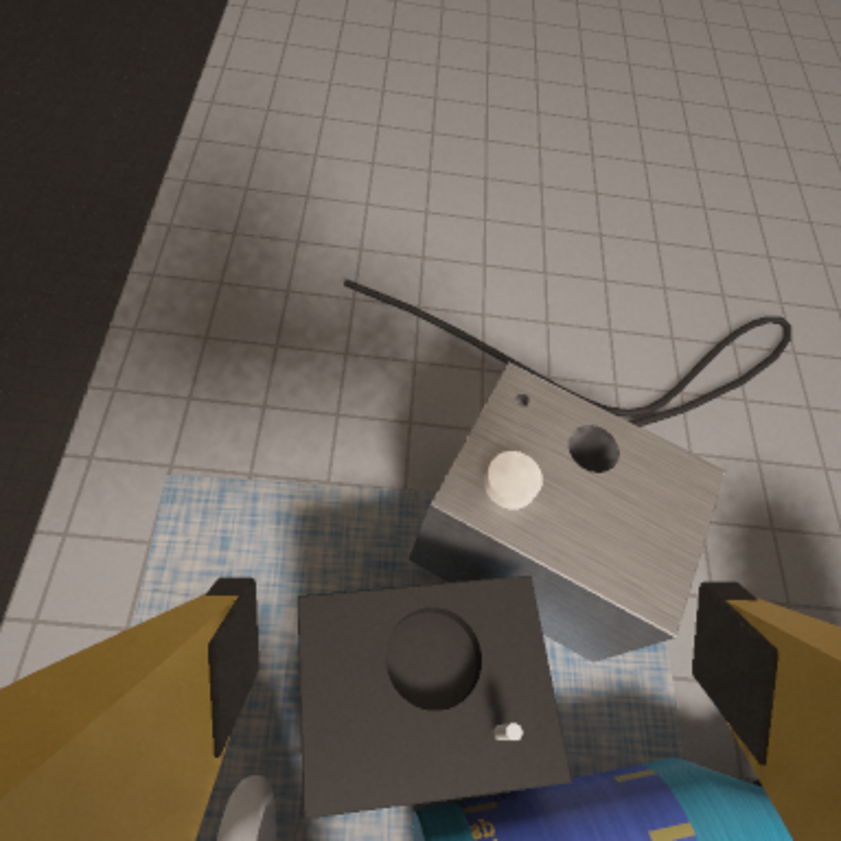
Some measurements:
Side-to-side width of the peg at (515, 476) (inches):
0.8 in
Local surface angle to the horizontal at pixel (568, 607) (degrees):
90°
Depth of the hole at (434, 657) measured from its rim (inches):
0.3 in
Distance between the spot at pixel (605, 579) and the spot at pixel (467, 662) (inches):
2.1 in
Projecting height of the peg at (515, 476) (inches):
0.3 in
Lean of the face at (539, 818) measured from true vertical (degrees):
41°
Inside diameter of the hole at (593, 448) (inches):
0.8 in
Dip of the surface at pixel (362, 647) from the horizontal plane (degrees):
0°
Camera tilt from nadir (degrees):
28°
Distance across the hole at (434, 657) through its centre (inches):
1.2 in
